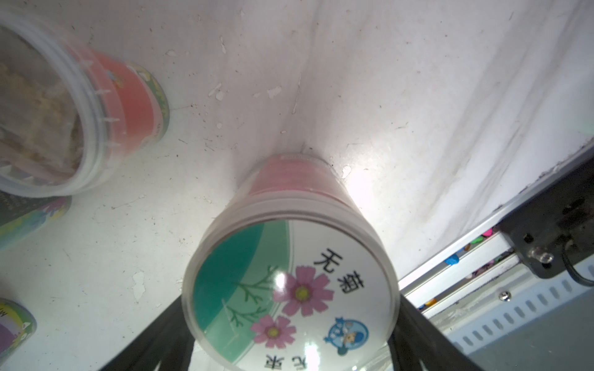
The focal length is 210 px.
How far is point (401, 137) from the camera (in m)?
0.148
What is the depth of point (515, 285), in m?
0.192
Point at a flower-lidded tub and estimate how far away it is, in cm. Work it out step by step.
Pixel: (289, 295)
Endpoints: (198, 341), (368, 224)
Size in the image = sqrt((368 - 198)^2 + (341 - 224)^2) = 206 px
Physical size ≈ 7.9 cm
Distance from the camera = focal length * physical size / size in the image = 210 * 7.9 / 206 = 8.1 cm
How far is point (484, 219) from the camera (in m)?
0.169
